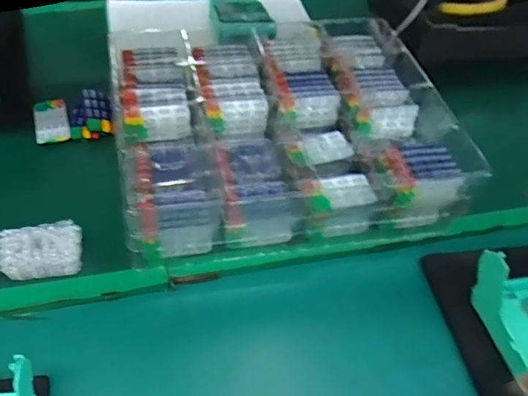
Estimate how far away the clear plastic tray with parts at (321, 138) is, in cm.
48.3
